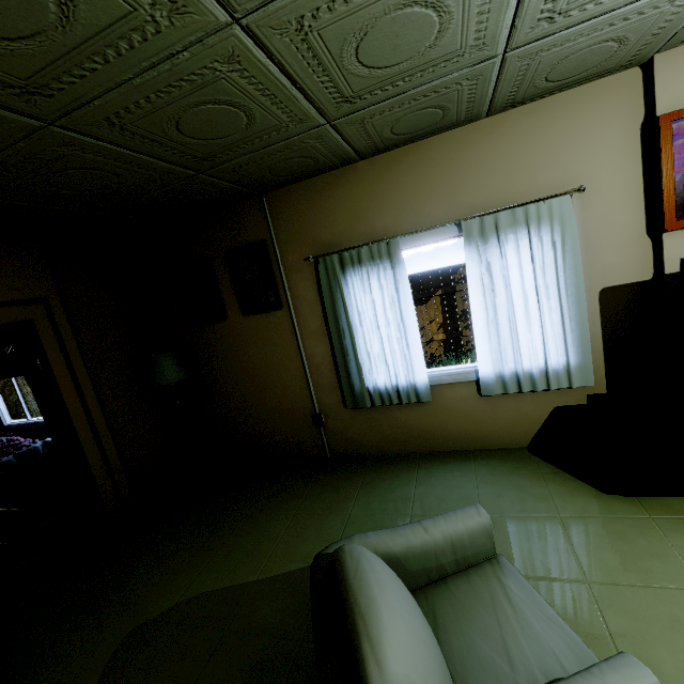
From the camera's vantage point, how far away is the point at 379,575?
1.15m

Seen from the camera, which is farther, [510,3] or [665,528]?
[665,528]

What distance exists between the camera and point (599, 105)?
2.43 metres

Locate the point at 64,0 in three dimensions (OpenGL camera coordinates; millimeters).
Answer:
(-801, 986, -987)

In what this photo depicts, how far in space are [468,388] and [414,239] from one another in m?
1.44

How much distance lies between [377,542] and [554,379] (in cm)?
223

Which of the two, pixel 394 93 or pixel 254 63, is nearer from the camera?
pixel 254 63

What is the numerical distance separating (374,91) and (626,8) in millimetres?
1231

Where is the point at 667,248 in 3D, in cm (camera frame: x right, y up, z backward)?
(231, 66, -242)

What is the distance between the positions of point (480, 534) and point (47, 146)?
110 inches

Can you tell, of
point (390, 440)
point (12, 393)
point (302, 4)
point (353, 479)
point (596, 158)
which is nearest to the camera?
point (302, 4)

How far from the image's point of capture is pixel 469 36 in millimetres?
1585

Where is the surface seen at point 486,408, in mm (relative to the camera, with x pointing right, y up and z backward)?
(1342, -619, -3170)

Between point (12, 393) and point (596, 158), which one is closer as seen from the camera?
point (596, 158)

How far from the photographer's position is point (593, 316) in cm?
275

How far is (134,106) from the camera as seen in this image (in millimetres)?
1534

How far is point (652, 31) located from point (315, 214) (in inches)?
95.4

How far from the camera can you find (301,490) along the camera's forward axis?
3275 mm

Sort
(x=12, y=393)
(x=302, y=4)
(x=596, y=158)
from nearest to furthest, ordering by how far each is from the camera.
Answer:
1. (x=302, y=4)
2. (x=596, y=158)
3. (x=12, y=393)

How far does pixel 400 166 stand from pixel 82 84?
222 centimetres

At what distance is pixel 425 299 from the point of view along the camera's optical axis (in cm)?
779

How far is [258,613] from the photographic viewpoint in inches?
82.4

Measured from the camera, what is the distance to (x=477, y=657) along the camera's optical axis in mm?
1191
